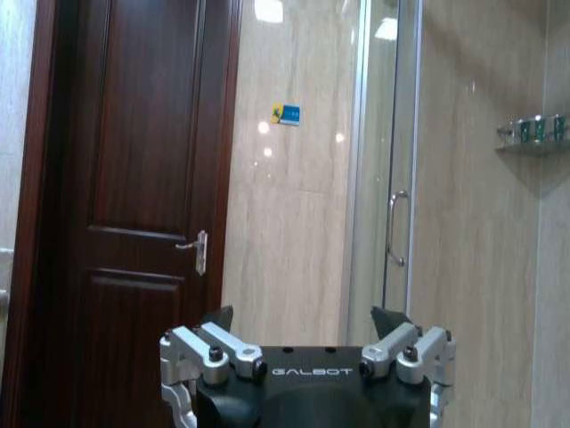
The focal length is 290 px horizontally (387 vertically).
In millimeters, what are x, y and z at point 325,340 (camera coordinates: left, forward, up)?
(-150, 1143, -359)

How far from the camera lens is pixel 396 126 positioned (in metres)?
0.80

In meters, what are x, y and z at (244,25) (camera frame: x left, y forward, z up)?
(0.179, 1.196, 0.604)

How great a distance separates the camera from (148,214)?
1.24 metres

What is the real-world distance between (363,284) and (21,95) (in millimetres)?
1480

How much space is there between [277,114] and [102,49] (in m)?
0.81

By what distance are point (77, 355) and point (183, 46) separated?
1.09m

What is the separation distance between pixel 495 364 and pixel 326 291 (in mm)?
742

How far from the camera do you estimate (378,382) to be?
0.414ft

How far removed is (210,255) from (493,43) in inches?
52.51

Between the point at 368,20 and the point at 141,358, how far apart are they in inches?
55.62

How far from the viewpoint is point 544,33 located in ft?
3.95

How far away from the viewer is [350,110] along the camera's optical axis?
1.20 meters

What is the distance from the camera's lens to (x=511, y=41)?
1197mm

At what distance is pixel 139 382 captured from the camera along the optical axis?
47.58 inches

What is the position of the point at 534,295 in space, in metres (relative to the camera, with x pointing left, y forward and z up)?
(-0.985, 1.139, -0.228)

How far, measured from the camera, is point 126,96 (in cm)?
125.7

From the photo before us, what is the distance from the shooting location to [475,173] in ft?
3.96
